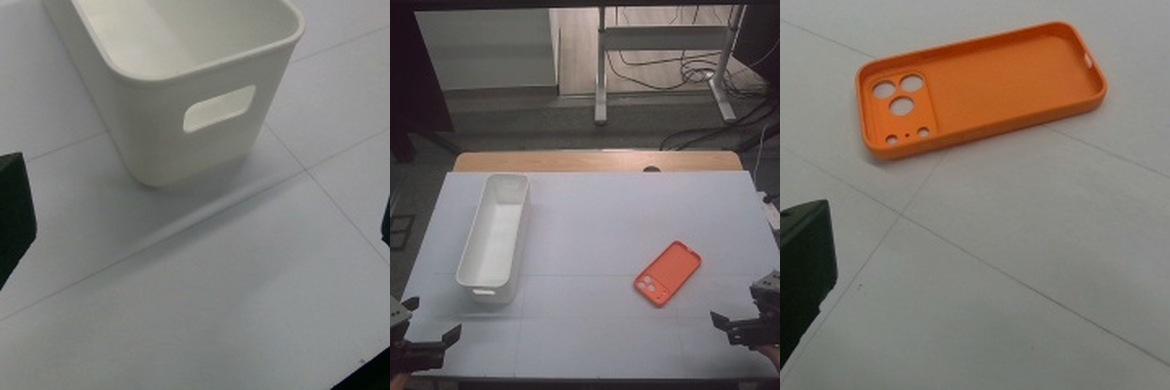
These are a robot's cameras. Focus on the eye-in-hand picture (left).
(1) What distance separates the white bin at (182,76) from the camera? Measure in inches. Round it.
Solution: 6in, roughly.
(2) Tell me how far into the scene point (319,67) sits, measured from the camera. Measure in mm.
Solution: Point (319,67) sits about 294mm away.
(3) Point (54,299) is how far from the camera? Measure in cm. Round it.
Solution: Its depth is about 18cm.
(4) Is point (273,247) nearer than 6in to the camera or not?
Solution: No
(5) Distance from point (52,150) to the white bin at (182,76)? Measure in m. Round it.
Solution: Approximately 0.13m.
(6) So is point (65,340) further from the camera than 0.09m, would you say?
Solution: Yes
